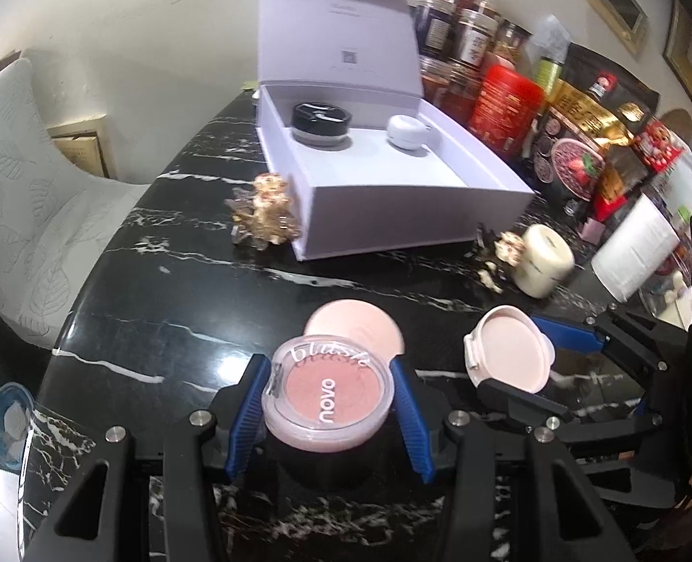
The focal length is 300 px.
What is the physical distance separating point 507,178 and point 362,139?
17.6 cm

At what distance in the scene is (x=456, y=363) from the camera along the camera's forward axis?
6.88 inches

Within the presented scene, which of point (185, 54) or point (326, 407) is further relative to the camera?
point (185, 54)

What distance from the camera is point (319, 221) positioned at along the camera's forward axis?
0.579ft

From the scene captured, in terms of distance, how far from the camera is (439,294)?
8.17 inches

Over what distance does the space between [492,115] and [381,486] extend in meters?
0.478

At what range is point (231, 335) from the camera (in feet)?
0.514

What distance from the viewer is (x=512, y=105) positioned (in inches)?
13.27

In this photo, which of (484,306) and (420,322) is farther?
(484,306)

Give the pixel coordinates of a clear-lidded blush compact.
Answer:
(328, 398)

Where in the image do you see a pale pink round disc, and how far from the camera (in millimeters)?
(354, 323), 152 millimeters

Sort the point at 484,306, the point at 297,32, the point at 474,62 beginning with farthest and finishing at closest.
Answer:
the point at 474,62 > the point at 297,32 > the point at 484,306

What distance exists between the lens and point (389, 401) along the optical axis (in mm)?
108

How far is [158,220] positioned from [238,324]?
0.116m

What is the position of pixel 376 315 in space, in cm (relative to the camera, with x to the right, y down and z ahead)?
(1.6, 1.8, 15.9)

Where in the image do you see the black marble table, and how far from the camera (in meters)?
(170, 280), 0.168 meters

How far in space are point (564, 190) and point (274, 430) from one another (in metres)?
0.465

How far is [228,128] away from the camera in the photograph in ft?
1.006

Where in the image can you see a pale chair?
(24, 188)

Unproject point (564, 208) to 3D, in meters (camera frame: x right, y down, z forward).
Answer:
(0.329, -0.107, 0.350)

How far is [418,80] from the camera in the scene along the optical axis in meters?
0.339
